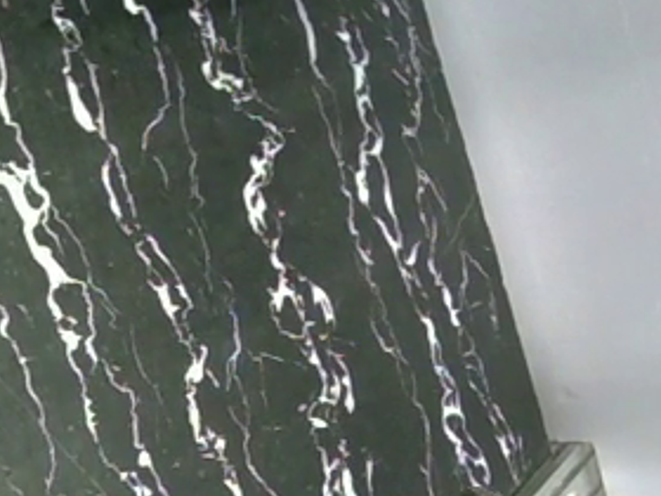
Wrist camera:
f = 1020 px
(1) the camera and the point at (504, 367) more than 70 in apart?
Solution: no
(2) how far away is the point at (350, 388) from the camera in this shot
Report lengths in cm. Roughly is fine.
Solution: 61 cm
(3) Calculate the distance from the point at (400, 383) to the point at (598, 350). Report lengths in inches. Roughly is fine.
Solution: 9 in
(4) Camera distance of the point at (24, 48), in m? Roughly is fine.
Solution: 0.45 m
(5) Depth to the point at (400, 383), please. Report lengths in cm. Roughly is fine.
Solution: 65 cm
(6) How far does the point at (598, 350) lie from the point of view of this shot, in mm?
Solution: 810 mm
